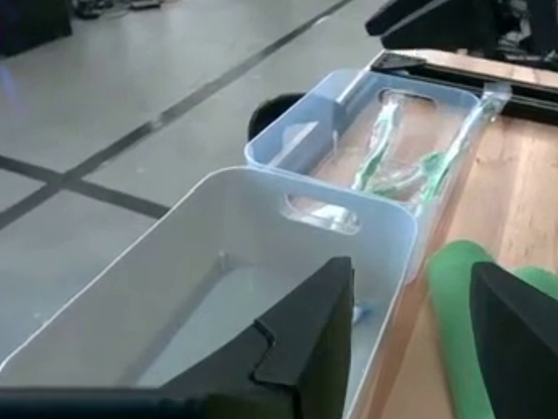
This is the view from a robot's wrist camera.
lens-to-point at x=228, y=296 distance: 364 mm
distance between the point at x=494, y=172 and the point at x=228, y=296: 293 mm
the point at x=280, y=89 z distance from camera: 2772 mm
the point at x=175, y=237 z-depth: 327 mm
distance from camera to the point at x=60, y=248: 1778 mm
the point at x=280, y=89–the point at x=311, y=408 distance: 2783 mm
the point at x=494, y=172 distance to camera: 492 mm
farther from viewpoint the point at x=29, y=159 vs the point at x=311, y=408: the point at x=29, y=159
